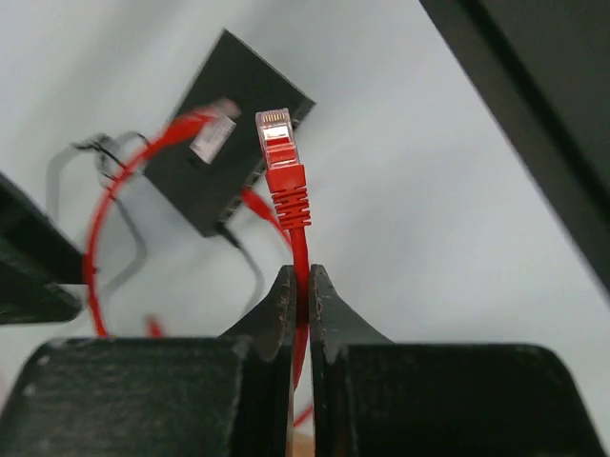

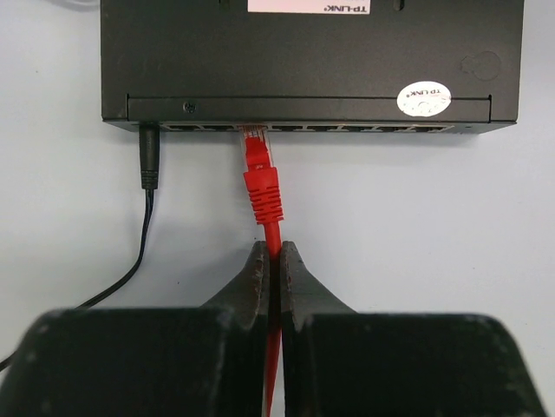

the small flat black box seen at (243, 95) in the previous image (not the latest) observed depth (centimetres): 31.9
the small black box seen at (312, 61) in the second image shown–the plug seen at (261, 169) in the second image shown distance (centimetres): 4.4
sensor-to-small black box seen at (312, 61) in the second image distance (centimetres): 12.5
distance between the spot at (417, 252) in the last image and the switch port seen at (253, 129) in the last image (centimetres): 9.0
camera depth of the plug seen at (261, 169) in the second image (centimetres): 12.9
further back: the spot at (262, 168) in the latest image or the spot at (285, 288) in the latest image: spot at (262, 168) in the latest image
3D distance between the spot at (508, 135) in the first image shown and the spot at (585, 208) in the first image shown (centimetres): 7.3
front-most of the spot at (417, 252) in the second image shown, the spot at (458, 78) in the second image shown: spot at (458, 78) in the second image shown
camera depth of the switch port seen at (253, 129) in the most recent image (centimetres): 13.5
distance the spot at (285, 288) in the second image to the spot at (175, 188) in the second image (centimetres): 8.2
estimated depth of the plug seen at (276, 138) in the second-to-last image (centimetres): 12.7
